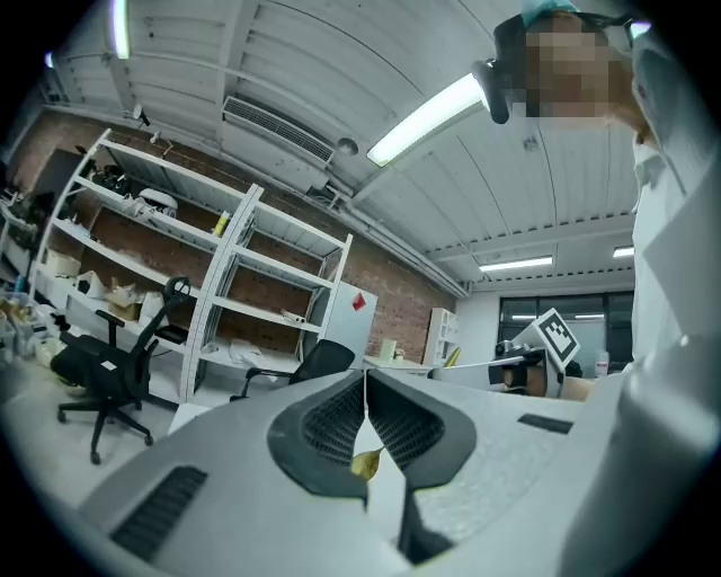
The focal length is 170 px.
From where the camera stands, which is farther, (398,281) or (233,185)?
(398,281)

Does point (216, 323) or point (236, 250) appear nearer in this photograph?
point (236, 250)

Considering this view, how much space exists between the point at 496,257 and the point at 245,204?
3948mm

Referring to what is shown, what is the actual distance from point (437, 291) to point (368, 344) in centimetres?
229.6

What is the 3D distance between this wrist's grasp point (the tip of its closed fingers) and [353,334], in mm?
1689

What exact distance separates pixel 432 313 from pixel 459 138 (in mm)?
3254

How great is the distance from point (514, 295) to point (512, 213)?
2.76 meters

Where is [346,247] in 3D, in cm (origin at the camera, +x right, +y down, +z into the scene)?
(-15.6, -39.4, 170.9)

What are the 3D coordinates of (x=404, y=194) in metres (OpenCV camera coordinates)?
(0.586, -1.244, 2.120)

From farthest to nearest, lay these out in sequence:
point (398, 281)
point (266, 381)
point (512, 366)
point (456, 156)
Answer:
point (398, 281) > point (266, 381) > point (456, 156) > point (512, 366)

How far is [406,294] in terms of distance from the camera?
3.23 metres

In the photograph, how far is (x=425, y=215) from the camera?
94.89 inches

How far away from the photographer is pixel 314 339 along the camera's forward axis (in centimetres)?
172.0

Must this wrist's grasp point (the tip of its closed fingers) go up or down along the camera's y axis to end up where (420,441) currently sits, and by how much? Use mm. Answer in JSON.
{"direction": "down", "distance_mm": 23}

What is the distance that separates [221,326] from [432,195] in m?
2.94

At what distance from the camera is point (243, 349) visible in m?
1.25

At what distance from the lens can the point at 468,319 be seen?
13.481 feet

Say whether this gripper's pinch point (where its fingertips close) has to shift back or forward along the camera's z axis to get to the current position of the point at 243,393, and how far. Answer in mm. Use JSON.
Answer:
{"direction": "forward", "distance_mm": 811}

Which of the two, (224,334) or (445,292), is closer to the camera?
(224,334)

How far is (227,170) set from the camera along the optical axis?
1554 millimetres

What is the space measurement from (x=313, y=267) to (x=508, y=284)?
175.43 inches

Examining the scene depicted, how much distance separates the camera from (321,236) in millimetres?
1562

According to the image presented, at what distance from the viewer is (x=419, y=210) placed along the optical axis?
2.33 m

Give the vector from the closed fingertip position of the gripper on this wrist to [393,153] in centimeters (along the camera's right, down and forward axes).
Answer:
(26.3, -117.6, 111.6)

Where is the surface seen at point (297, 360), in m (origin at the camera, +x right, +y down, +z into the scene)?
(-0.695, 0.810, 1.717)

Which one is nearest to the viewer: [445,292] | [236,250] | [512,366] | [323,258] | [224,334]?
[512,366]

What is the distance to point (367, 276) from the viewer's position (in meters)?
2.71
